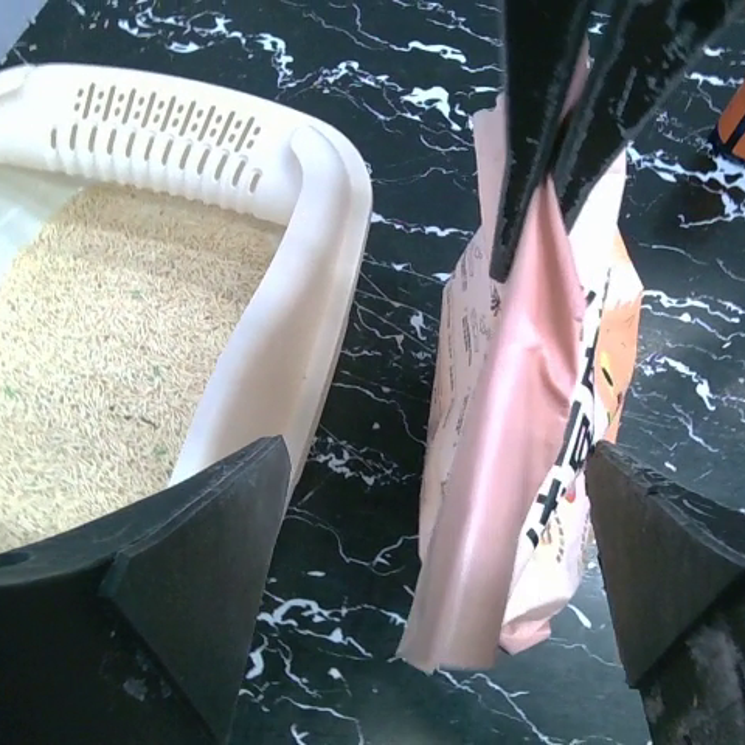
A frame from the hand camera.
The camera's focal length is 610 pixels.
Input: In this image, should the gripper shift left or right to widen the gap between itself and the bag @ (525, 388)?
A) right
B) left
Output: B
Input: If the robot picked up the tan granules @ (83, 373) and carried it to the bag @ (525, 388), would that object end up farther from the camera or closer to it than where it started?
A) closer
B) farther
Output: A
Input: Which way do you shift the gripper sideways to widen the gap between it and the tan granules @ (83, 373)?
A) right
B) left
Output: A
